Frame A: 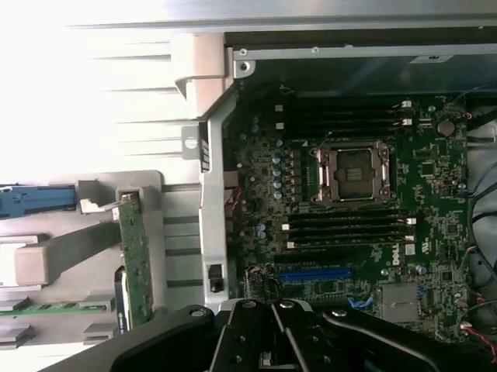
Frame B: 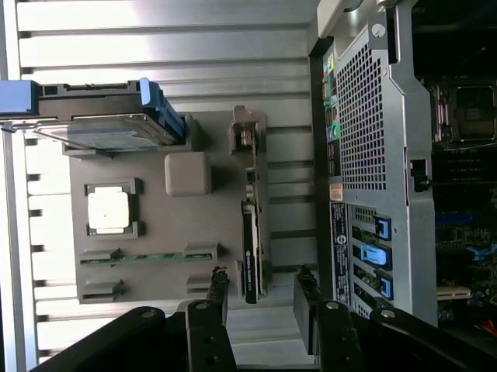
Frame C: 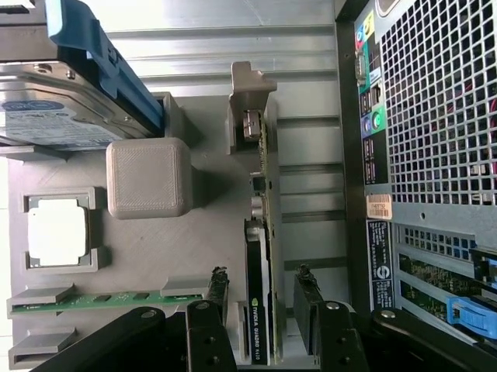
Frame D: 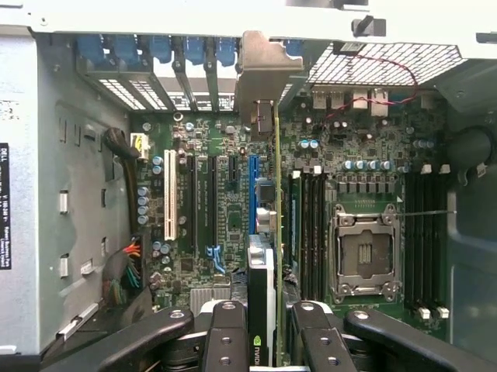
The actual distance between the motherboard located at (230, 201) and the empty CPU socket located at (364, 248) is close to 147 millimeters.
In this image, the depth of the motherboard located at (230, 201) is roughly 307 millimeters.
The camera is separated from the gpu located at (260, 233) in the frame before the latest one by 175 millimeters.
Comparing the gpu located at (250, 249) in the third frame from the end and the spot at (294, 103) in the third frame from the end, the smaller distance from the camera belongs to the gpu located at (250, 249) in the third frame from the end.
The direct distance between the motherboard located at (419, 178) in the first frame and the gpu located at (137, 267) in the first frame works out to 340 millimeters.
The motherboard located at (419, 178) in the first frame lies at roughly 366 millimeters from the camera.
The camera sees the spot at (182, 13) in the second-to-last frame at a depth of 258 millimeters.
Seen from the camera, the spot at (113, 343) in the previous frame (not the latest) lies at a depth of 81 millimeters.
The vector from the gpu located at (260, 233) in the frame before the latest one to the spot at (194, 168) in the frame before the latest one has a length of 94 millimeters.
